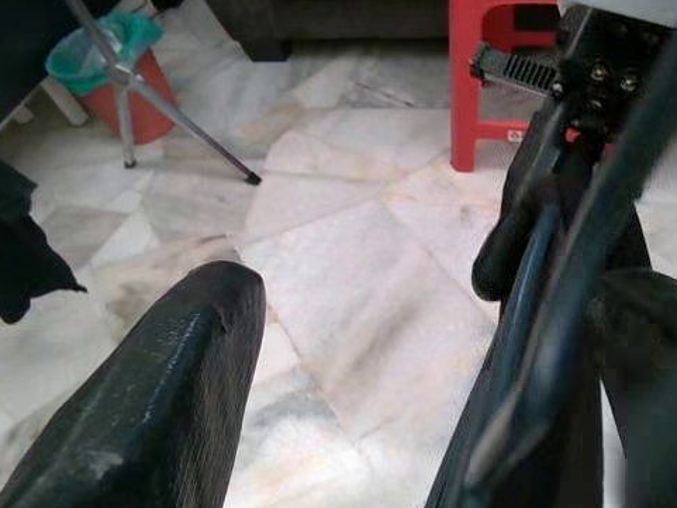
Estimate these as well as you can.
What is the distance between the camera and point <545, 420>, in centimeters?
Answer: Roughly 10.9cm
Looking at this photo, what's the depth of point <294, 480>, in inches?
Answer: Roughly 35.6in
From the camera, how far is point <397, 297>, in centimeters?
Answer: Roughly 105.7cm
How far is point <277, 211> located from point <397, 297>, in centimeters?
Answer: Roughly 37.4cm
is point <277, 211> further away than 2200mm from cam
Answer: No
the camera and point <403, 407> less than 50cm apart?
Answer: No
